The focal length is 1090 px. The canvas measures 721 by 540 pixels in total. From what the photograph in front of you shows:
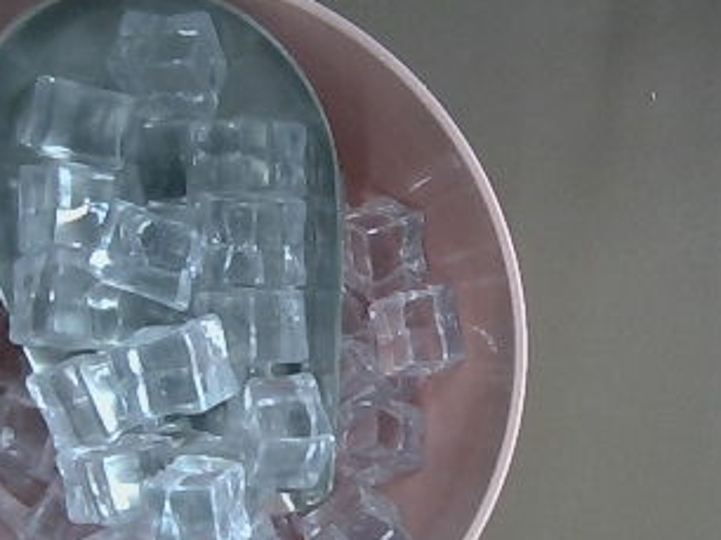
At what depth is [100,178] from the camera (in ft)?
0.95

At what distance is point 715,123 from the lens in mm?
387

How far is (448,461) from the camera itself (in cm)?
31.4

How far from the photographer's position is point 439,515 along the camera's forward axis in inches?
11.80

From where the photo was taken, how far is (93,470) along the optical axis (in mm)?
285

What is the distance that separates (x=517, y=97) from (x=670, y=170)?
60mm

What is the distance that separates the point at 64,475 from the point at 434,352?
0.359ft

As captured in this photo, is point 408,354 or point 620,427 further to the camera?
point 620,427

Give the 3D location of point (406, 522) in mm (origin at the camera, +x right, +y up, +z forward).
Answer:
(13, -73, 312)

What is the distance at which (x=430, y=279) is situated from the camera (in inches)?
13.04

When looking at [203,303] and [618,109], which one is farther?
[618,109]

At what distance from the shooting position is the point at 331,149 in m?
0.29

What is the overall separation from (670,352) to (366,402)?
120 millimetres

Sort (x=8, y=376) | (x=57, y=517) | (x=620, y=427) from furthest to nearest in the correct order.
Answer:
1. (x=620, y=427)
2. (x=8, y=376)
3. (x=57, y=517)

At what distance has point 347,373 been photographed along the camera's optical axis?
1.033 feet

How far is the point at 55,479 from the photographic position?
12.09 inches

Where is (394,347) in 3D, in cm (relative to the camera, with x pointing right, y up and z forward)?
(1.0, -2.3, 31.9)

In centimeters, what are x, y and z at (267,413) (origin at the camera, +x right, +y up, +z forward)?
(-2.4, -3.7, 28.1)

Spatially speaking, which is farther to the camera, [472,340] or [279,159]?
[472,340]

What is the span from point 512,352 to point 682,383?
121mm

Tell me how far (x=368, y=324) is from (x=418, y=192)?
4.2 centimetres

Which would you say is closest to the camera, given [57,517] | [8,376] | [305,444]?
[305,444]

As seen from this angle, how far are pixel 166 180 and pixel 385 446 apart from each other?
0.10 meters
